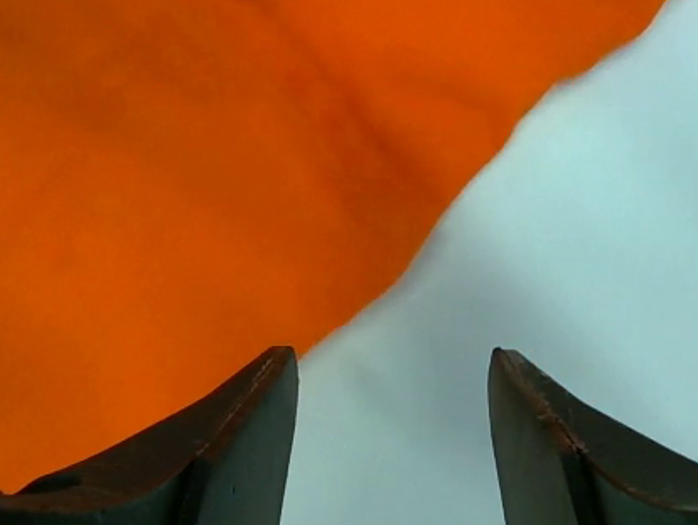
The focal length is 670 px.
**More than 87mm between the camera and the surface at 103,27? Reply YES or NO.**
YES.

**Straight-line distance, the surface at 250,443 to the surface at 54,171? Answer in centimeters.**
13.2cm

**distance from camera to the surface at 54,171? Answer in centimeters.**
20.2cm, roughly.

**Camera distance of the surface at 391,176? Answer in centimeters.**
21.2cm.

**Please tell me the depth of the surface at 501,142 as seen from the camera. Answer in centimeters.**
Somewhere near 21.5cm.

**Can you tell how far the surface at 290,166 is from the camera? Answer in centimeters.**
Depth: 20.9cm.

